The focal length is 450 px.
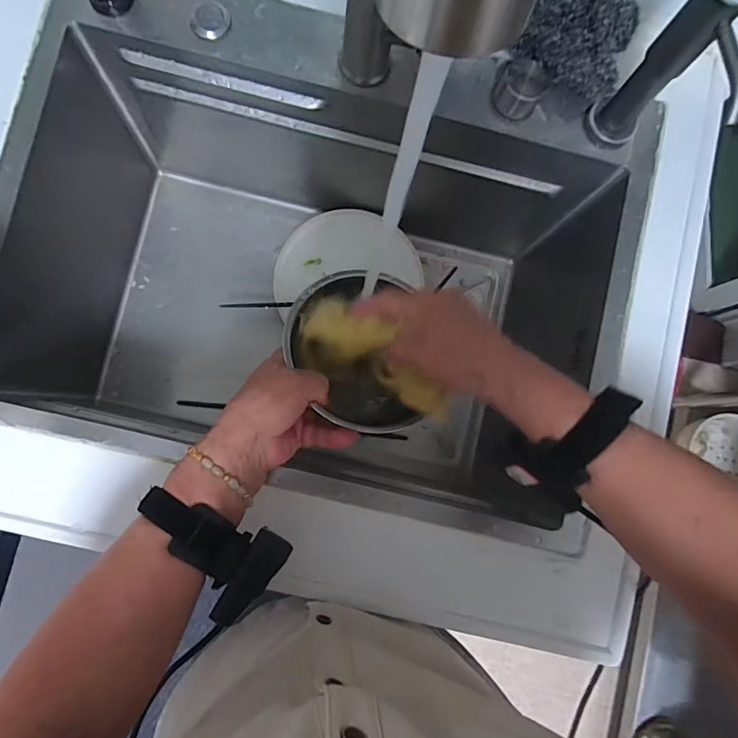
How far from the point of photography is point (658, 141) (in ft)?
1.599

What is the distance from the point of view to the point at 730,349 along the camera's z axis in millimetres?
1508

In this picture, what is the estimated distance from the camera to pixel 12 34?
52.6cm

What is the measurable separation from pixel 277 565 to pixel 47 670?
0.146 meters

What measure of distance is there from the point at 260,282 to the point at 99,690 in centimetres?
53.7

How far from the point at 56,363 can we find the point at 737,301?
68.66 inches

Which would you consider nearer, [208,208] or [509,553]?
[509,553]

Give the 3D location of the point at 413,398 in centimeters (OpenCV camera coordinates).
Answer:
(3.5, 2.7, 38.5)

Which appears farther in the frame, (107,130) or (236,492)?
(107,130)

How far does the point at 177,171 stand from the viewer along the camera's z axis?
2.127 feet

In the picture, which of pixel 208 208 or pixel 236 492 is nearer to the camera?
pixel 236 492

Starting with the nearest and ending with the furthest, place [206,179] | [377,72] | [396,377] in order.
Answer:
[396,377] → [377,72] → [206,179]

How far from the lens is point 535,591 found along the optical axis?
0.406m

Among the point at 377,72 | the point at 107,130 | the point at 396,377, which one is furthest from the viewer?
the point at 107,130

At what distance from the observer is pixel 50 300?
0.524m

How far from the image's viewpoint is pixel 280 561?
1.028 feet

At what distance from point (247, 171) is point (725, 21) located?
0.532m

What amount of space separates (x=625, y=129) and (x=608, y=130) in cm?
1.4

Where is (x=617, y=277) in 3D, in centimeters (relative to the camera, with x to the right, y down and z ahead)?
(23.3, -8.4, 46.0)

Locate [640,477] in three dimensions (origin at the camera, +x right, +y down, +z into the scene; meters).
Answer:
(0.152, 0.064, 0.264)

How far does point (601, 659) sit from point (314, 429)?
33.6cm

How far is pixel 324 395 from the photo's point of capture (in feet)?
1.184

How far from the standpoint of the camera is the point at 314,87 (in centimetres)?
45.9
